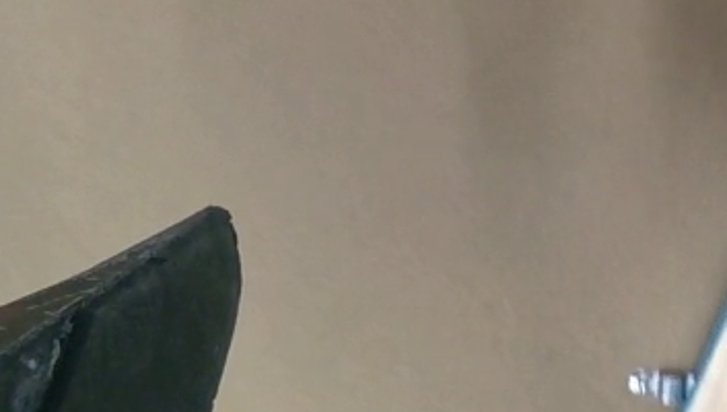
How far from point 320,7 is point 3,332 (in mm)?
177

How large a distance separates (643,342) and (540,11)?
0.10 metres

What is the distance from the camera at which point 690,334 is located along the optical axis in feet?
0.83

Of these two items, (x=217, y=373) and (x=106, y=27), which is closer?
(x=217, y=373)

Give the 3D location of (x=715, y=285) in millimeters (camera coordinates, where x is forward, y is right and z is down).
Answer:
(245, 100, 23)

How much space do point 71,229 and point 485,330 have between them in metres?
0.14

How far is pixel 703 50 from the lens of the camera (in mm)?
226

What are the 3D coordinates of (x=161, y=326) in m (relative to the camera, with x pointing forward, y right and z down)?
(0.125, -0.025, 0.015)

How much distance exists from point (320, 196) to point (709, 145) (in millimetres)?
118

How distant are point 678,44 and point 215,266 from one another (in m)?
0.14

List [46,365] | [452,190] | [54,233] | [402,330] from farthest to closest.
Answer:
[54,233]
[402,330]
[452,190]
[46,365]

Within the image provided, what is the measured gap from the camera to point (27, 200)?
1.055ft

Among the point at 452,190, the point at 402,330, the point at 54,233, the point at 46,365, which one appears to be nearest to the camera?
the point at 46,365

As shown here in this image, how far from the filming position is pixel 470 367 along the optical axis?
0.922ft

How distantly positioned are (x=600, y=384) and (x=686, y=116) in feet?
0.28

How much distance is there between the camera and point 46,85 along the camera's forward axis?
30.5 cm

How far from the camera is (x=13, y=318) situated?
0.348 ft

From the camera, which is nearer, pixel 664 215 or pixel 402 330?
pixel 664 215

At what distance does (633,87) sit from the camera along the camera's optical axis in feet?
0.77

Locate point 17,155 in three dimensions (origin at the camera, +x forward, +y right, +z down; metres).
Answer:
(0.317, -0.111, -0.018)

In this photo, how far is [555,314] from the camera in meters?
0.27

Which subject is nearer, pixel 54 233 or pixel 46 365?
pixel 46 365

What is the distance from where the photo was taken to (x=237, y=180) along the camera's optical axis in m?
0.29
